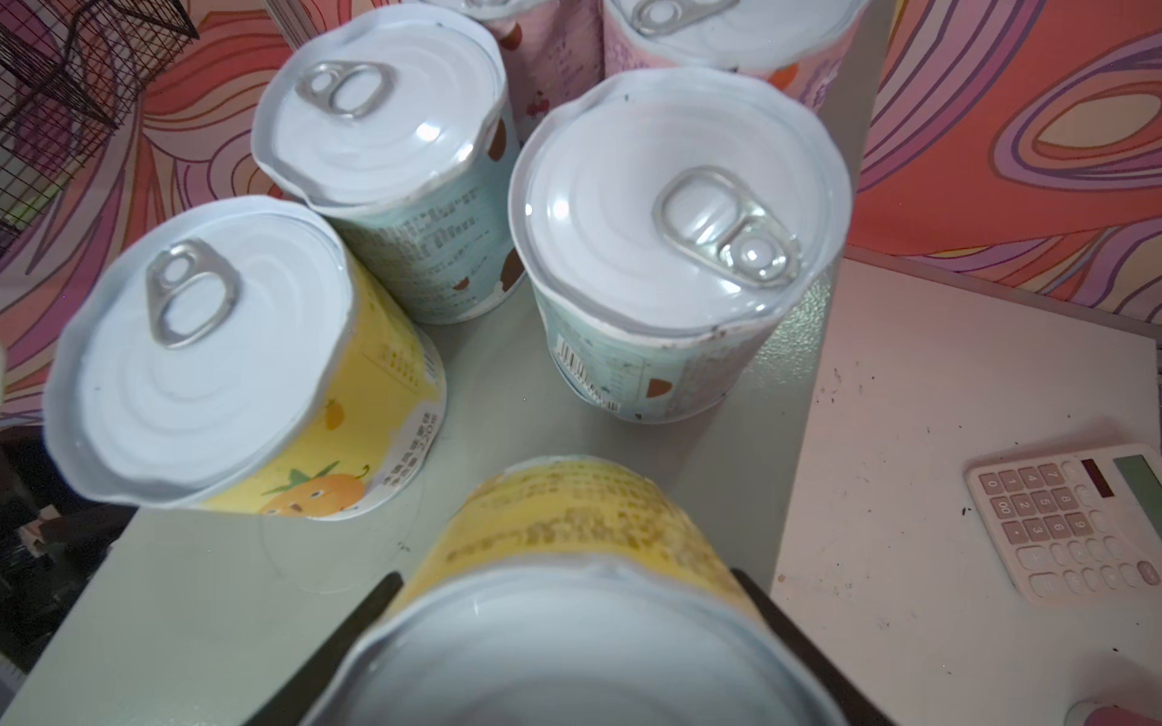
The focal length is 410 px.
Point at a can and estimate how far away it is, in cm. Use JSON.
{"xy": [248, 386], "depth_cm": 9.2}
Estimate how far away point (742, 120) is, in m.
0.10
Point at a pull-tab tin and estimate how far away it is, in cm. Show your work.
Location: (712, 218)
Edges: (666, 187), (799, 267)
Apparent size = sqrt((799 - 666)^2 + (267 - 187)^2) = 155 px
True size: about 3.3 cm
Depth = focal length * true size / apparent size = 410 * 3.3 / 155 = 8.7 cm
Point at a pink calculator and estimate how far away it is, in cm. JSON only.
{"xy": [1035, 500], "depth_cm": 39.8}
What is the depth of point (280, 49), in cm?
62.1
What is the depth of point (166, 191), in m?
0.55
